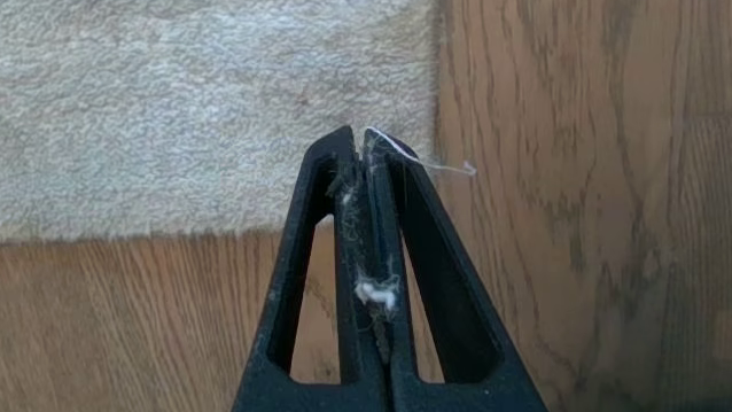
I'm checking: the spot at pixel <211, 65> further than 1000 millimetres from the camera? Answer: No
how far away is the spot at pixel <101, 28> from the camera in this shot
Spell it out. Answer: Four hundred three millimetres
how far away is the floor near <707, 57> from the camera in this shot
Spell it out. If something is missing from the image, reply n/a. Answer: Four hundred forty-four millimetres
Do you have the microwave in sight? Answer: No
